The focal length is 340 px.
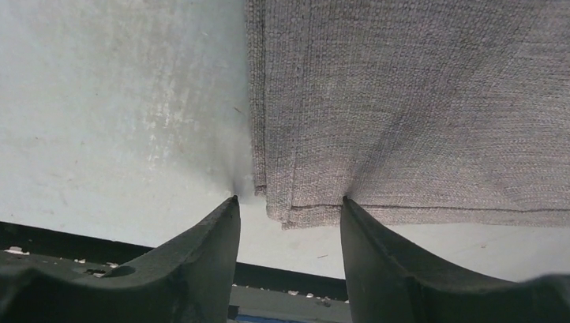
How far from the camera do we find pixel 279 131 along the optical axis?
119 millimetres

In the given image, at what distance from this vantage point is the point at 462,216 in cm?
16.3

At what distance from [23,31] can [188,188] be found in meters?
0.077

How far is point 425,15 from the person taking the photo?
0.292ft

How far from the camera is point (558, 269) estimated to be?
0.220 meters

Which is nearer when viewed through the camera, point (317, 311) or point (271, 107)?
point (271, 107)

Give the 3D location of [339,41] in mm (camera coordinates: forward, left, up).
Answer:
(94, -15, 33)

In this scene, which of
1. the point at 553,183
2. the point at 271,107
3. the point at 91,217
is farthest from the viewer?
the point at 91,217

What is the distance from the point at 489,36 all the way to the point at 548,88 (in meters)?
0.032

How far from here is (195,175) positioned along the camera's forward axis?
141 millimetres

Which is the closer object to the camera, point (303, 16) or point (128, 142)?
point (303, 16)

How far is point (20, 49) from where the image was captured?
0.321 ft

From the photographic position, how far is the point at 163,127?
121 mm

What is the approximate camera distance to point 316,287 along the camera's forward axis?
0.236 meters

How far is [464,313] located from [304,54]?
75 mm

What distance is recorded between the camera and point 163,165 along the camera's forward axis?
136mm

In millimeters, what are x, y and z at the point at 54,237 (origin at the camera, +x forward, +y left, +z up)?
(181, 122, -40)

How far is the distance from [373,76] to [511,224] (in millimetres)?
125

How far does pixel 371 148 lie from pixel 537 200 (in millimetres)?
90

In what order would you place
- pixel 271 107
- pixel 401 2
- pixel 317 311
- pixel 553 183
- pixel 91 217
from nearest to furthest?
pixel 401 2 → pixel 271 107 → pixel 553 183 → pixel 91 217 → pixel 317 311

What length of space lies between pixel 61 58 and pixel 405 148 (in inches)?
4.57

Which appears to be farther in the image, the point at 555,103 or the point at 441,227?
the point at 441,227

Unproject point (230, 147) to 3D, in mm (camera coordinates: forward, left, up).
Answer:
(128, 21, 5)
